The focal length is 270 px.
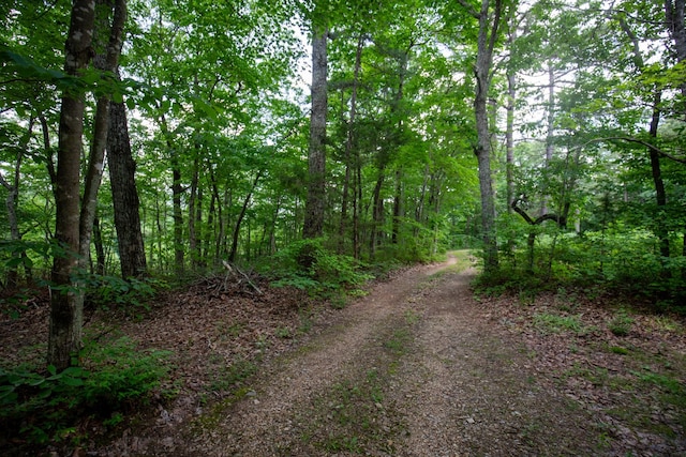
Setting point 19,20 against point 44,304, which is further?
point 44,304

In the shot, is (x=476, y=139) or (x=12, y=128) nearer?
(x=12, y=128)

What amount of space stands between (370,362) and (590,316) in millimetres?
5066

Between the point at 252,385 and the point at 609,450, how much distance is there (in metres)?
4.10

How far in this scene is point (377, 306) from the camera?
304 inches

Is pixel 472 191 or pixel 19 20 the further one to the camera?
pixel 472 191

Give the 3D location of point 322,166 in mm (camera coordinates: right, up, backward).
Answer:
(-728, 2165, -9438)

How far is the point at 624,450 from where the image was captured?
2.67m

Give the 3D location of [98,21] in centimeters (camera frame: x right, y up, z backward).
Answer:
(-305, 258, -337)

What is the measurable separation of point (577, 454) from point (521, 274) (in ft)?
21.0

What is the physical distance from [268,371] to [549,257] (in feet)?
26.5

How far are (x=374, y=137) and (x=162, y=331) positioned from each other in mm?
8221

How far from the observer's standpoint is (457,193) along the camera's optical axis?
1886 cm

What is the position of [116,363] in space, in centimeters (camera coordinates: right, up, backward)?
(-297, -177, -355)

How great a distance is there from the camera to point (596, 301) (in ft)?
21.0

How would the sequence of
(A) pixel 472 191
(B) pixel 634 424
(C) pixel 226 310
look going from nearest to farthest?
1. (B) pixel 634 424
2. (C) pixel 226 310
3. (A) pixel 472 191

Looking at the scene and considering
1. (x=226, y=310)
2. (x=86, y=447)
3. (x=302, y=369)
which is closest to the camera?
(x=86, y=447)

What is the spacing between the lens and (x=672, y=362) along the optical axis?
410 centimetres

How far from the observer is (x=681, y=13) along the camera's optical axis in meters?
6.73

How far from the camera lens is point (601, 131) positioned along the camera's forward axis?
308 inches

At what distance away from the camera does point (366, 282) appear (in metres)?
10.2

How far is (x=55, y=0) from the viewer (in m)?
3.25

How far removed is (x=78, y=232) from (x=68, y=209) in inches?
11.9
